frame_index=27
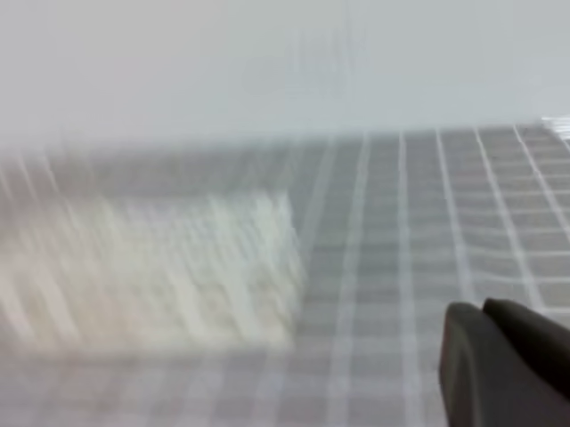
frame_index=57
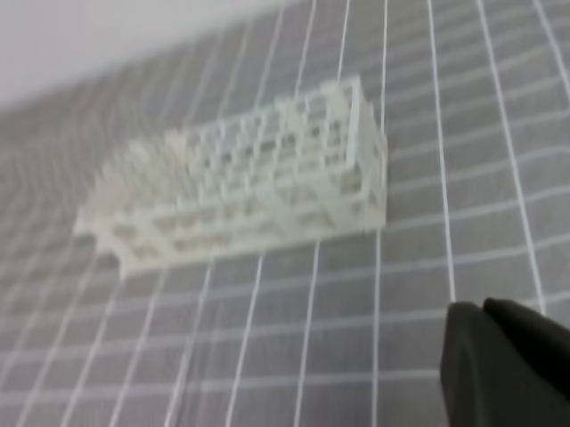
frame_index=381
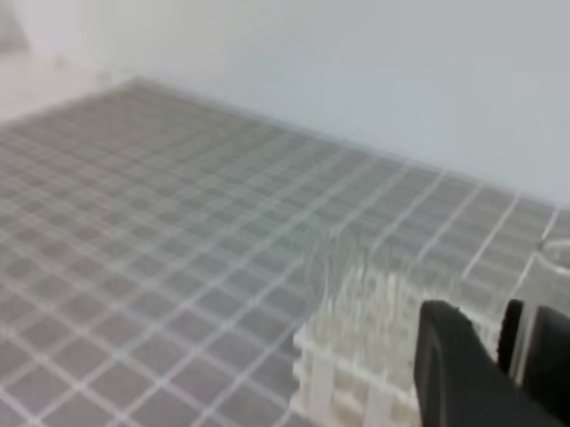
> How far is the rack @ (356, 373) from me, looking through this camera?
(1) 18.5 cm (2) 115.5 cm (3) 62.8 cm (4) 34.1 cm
(4)
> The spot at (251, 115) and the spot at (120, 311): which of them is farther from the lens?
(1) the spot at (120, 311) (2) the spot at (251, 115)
(2)
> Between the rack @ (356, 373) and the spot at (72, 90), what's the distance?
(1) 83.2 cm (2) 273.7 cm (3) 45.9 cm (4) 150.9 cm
(1)
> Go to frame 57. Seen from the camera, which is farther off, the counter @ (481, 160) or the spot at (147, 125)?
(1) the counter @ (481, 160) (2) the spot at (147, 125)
(2)
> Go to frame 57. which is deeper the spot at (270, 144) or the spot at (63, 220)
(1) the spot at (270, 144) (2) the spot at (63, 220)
(2)
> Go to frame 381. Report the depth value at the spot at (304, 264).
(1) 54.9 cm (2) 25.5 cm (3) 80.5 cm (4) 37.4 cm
(1)
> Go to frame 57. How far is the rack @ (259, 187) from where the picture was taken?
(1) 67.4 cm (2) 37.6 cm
(2)
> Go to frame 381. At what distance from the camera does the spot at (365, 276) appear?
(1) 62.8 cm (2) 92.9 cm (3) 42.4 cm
(3)
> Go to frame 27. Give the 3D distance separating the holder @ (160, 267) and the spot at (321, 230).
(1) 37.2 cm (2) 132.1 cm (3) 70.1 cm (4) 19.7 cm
(4)
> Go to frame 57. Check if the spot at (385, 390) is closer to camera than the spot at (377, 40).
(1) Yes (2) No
(1)
